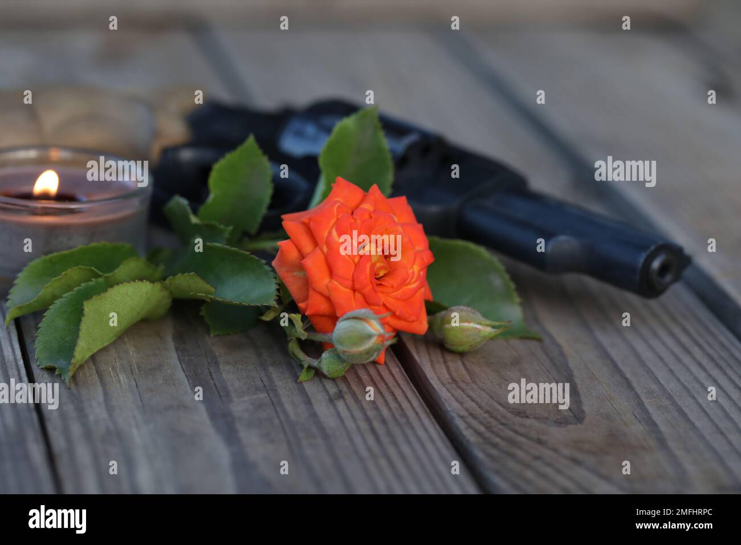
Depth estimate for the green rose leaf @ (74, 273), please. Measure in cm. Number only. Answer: 53.5
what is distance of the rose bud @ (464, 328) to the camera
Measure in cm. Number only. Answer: 54.5
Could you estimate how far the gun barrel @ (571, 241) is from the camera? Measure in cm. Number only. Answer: 58.9
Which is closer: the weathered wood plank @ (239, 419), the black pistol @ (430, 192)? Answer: weathered wood plank
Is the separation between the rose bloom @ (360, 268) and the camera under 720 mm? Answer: Yes.
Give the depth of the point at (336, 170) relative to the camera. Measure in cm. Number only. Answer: 57.8
